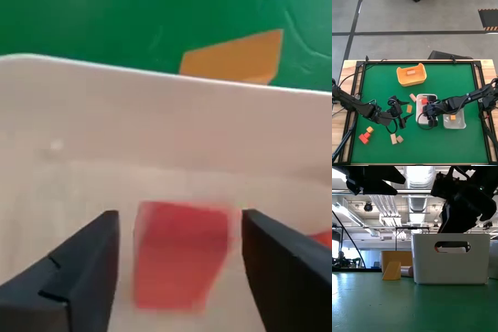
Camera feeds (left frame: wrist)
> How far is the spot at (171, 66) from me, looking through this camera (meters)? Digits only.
0.207
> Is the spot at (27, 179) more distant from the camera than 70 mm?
Yes
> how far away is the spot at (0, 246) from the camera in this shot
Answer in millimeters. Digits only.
153
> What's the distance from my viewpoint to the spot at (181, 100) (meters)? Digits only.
0.127
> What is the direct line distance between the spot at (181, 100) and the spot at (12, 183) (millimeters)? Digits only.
85
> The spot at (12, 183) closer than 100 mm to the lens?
No
